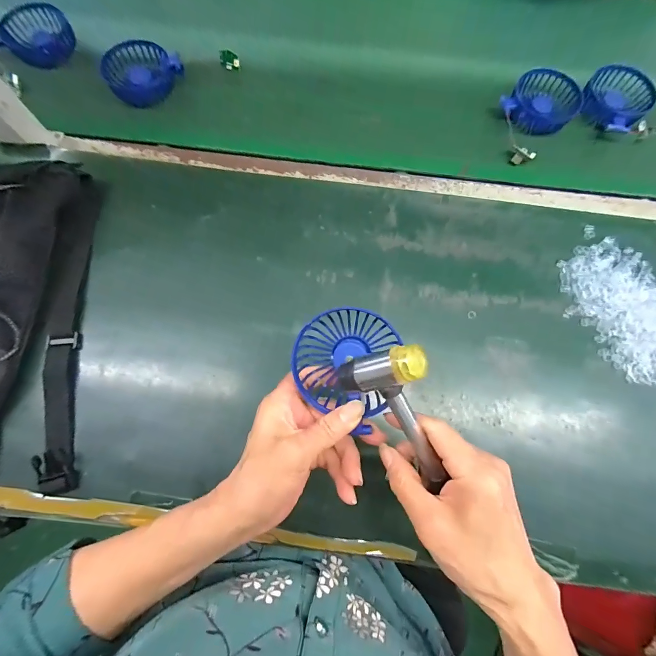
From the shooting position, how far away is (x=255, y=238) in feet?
1.357

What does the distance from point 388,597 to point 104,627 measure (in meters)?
0.262

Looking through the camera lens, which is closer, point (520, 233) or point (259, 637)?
point (259, 637)

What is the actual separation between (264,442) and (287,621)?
0.137 meters

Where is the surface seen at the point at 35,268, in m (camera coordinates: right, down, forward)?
(-0.325, -0.066, 0.377)

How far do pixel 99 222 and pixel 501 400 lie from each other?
503 millimetres

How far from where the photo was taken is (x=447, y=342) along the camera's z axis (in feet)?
1.248

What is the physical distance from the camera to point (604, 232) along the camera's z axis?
41.9cm

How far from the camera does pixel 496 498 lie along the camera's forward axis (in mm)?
203

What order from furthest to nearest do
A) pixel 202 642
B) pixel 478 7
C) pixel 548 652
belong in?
pixel 478 7, pixel 202 642, pixel 548 652

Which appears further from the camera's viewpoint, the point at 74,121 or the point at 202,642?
the point at 74,121

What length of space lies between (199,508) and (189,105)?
608 millimetres

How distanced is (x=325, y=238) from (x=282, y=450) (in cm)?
27.5

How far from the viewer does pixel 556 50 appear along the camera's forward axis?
634 millimetres

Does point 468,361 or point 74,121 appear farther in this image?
point 74,121

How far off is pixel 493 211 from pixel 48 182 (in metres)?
0.518

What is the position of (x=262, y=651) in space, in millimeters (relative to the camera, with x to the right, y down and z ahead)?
(-44, 217, 228)

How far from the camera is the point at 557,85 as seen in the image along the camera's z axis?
469 mm

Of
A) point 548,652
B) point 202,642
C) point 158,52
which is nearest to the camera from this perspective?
point 548,652

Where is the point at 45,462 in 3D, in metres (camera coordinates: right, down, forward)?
(-0.271, 0.129, 0.326)

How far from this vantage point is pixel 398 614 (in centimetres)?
35.2

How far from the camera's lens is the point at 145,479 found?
1.107ft

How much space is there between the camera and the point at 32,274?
375mm
